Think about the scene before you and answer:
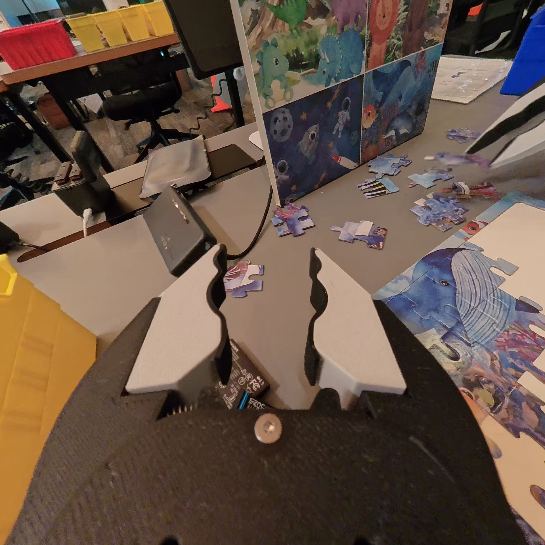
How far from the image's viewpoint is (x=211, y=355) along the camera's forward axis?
2.74 inches

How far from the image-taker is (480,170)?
1.022ft

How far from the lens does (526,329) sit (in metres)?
0.182

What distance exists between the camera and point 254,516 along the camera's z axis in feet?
0.128

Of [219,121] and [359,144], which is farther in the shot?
[219,121]

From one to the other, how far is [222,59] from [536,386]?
14.57 inches

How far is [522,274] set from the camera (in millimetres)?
211

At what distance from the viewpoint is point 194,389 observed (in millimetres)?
65

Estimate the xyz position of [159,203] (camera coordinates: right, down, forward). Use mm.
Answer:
(-146, -90, 296)

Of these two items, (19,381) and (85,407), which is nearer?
(85,407)

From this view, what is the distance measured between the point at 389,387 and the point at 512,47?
2.879 meters

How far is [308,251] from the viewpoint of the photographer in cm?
25.9

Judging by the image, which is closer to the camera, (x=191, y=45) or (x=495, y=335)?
(x=495, y=335)

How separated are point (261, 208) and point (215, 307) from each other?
25.2cm

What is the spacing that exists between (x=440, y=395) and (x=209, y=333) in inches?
2.72

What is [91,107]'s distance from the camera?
2.908m

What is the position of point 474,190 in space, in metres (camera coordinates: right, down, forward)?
(0.256, -0.103, 0.289)

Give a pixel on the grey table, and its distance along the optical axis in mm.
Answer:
(118, 280), 266 mm
